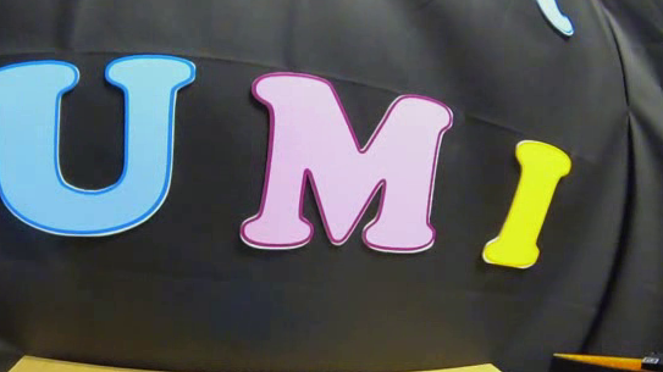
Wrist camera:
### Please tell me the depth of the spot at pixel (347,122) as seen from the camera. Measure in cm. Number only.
61.7

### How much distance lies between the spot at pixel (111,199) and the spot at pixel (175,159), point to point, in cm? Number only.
11.6

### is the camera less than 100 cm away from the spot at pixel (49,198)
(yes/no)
Yes.

